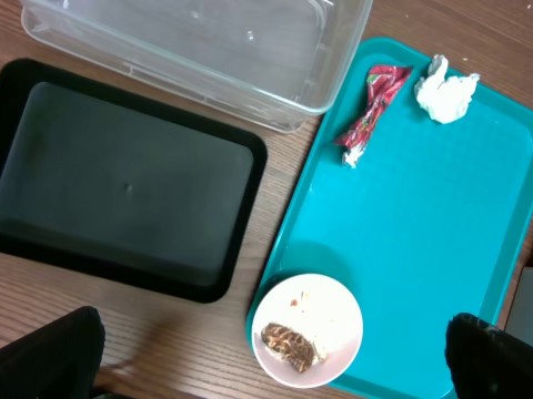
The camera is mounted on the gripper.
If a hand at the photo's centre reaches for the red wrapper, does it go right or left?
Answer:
right
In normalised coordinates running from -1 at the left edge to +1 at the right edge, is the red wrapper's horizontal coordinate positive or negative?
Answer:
positive
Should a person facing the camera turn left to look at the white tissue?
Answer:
yes
